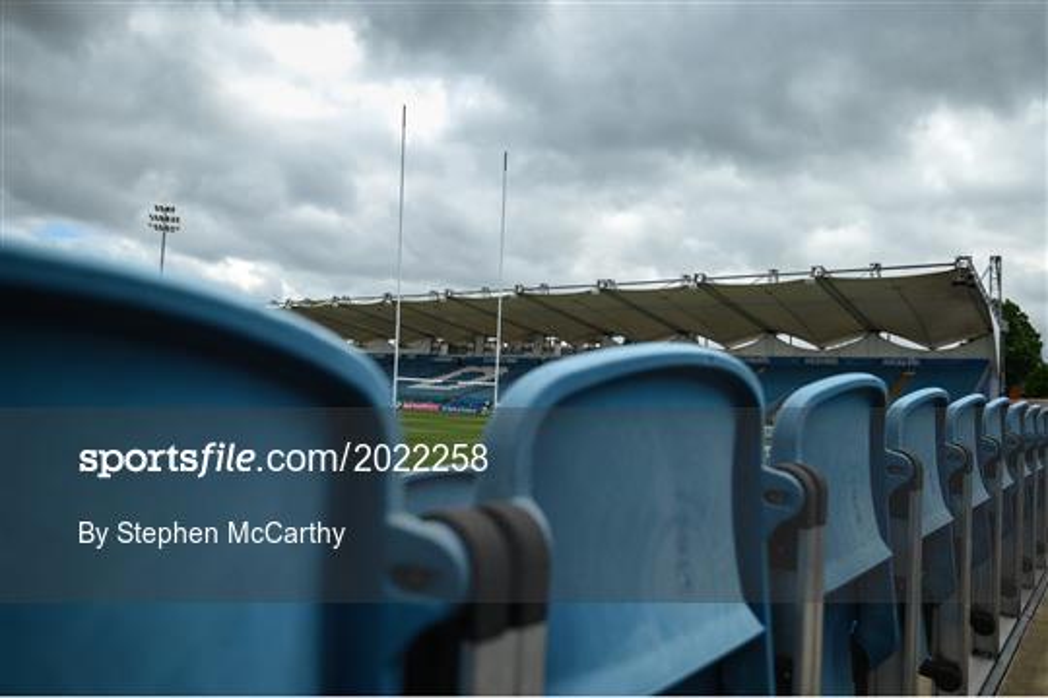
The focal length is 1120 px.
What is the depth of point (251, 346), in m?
1.37
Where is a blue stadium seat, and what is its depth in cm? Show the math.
Location: (979, 522)
Edge pixels: (971, 396), (988, 654)
Size in pixels = sqrt((988 - 971)^2 + (654 - 396)^2) = 259 px
Real size: about 76.9 cm
Distance = focal length * real size / size in pixels = 1120 * 76.9 / 259 = 332.5 cm
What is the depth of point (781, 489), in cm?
189.3
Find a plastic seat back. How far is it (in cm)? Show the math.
Location: (852, 514)
Edge pixels: (833, 379), (852, 689)
Size in pixels = sqrt((852 - 833)^2 + (689 - 379)^2) = 311 px
Real size: about 61.9 cm
Distance = focal length * real size / size in pixels = 1120 * 61.9 / 311 = 222.9 cm
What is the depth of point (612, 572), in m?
1.63
